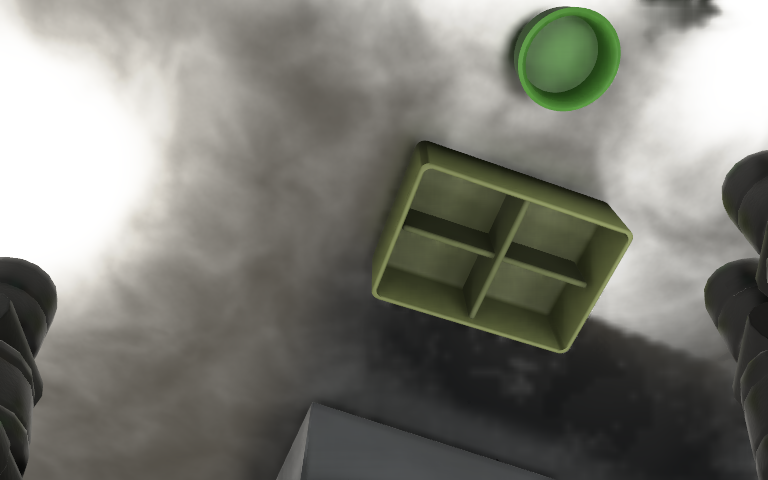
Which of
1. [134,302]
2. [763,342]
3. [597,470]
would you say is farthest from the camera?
[597,470]

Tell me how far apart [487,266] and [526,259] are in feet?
0.080

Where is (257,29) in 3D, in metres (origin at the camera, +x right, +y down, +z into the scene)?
(-0.070, -0.117, 0.355)

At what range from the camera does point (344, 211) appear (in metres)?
0.403

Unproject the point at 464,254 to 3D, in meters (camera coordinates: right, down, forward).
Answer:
(0.052, 0.009, 0.414)

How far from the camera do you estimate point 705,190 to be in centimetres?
39.8

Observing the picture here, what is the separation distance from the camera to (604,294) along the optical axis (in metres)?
0.431

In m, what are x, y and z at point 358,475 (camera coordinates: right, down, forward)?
(-0.017, 0.157, 0.424)

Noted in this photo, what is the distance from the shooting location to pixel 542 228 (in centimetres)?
40.6

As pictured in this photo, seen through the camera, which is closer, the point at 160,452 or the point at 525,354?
the point at 525,354

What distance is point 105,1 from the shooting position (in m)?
0.348

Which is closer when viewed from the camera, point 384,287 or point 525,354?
point 384,287

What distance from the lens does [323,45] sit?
35.9cm

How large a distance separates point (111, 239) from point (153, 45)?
130 millimetres

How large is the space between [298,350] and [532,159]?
8.13 inches

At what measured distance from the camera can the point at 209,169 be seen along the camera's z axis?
1.281 ft

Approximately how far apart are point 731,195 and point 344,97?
0.915ft

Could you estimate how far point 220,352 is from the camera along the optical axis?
450mm

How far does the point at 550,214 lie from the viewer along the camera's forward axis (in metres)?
0.401

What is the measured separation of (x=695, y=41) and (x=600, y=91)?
0.224 feet

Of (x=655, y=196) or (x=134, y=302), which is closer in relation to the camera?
(x=655, y=196)

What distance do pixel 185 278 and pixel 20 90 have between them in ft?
0.484

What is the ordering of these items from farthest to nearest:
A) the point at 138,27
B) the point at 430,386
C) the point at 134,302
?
the point at 430,386 > the point at 134,302 > the point at 138,27
